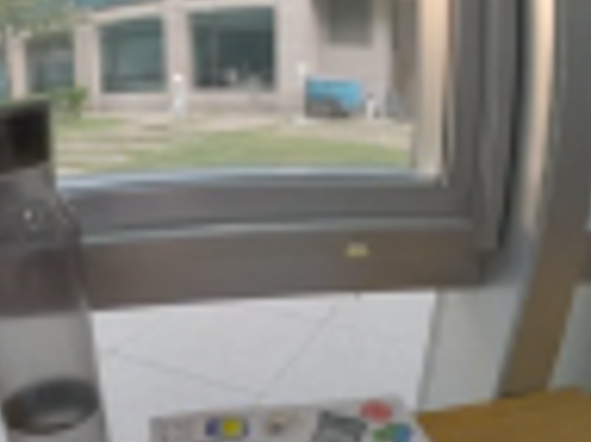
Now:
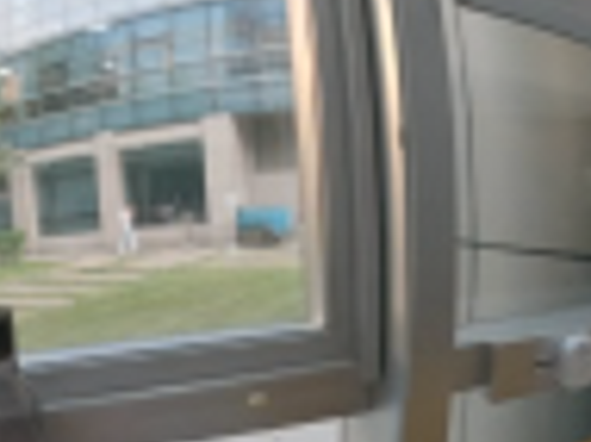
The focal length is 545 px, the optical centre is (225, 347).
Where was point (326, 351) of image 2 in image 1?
[440, 207]
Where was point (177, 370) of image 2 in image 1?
[260, 207]
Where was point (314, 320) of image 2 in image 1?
[427, 170]
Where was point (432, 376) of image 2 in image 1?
[559, 257]
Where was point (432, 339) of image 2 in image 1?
[566, 212]
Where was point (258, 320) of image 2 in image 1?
[360, 160]
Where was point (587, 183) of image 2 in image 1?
out of view
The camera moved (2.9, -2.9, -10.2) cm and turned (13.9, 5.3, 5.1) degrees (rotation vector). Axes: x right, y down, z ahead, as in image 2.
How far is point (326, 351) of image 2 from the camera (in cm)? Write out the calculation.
Same point in image 1: (440, 207)
Lens distortion: too large to triangulate
Depth ≈ 56.3 cm
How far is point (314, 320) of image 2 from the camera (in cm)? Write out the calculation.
Same point in image 1: (427, 170)
Lens distortion: too large to triangulate
Depth ≈ 57.7 cm
